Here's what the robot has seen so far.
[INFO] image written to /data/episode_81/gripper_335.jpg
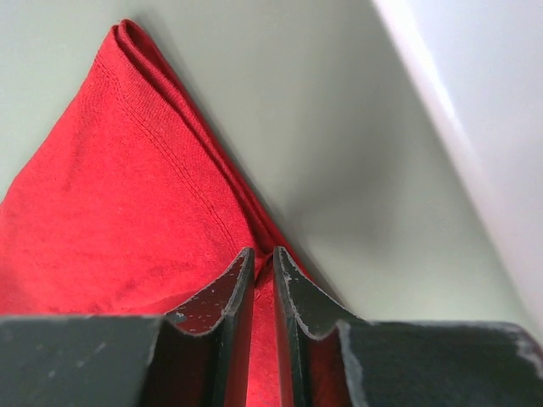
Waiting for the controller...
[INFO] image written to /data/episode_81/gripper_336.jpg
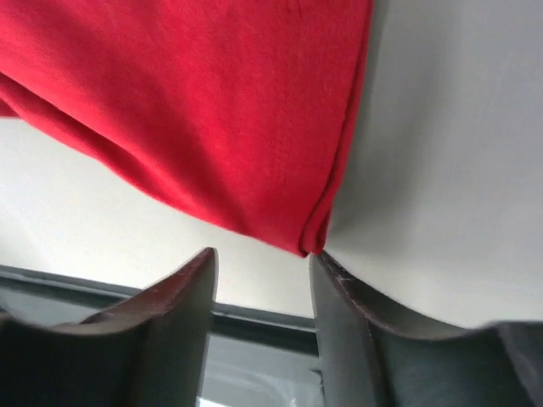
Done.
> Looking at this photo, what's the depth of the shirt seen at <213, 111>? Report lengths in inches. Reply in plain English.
Roughly 4.8 inches from the viewpoint.
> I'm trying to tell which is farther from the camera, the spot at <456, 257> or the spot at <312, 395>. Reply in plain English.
I'd go with the spot at <312, 395>.
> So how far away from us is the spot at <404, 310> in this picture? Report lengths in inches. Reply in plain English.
Depth: 3.1 inches.
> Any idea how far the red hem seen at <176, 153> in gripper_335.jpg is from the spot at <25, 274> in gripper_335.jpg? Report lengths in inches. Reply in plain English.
roughly 8.5 inches
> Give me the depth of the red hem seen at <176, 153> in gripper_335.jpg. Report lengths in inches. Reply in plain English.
Roughly 6.4 inches.
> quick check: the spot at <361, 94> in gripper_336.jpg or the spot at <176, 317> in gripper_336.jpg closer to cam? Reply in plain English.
That's the spot at <176, 317> in gripper_336.jpg.
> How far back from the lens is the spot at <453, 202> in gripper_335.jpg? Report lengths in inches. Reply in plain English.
Maybe 5.0 inches.
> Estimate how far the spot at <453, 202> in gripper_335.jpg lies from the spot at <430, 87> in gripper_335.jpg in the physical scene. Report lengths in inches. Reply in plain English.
Roughly 1.7 inches.
